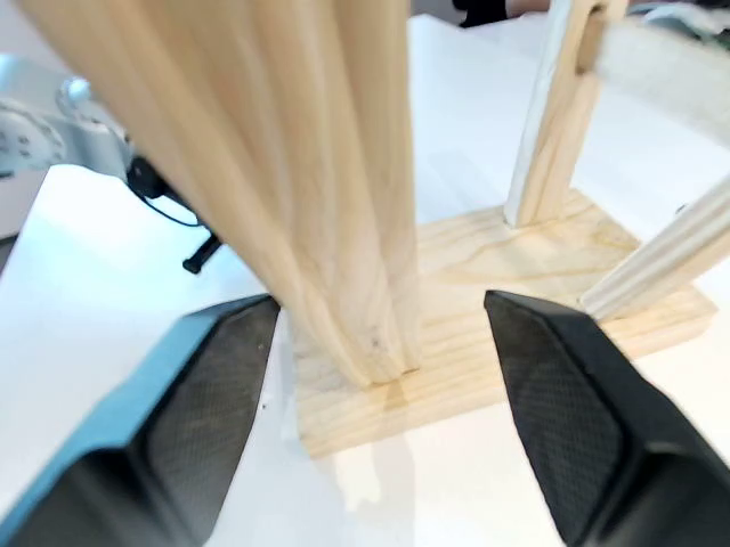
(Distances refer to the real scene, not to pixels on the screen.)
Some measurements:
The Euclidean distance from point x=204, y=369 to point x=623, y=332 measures 22 centimetres.
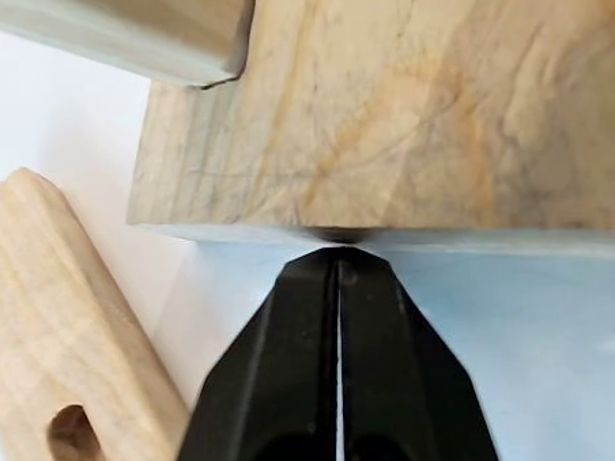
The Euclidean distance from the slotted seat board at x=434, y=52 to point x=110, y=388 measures 11 centimetres.
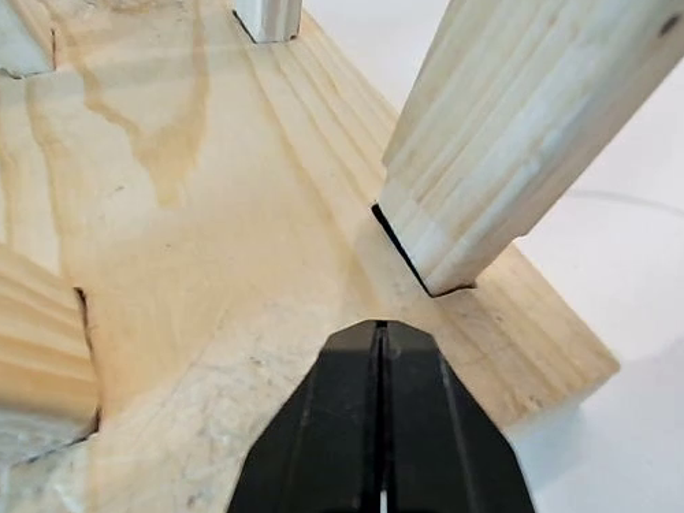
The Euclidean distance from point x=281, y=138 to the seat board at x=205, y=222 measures 5 centimetres.
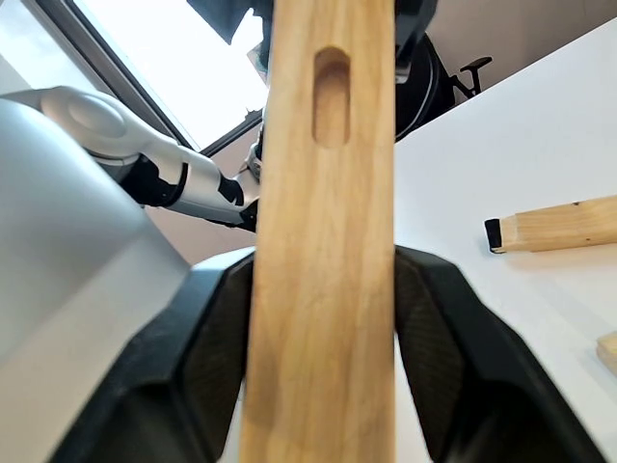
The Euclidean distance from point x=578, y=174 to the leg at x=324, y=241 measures 37 centimetres.
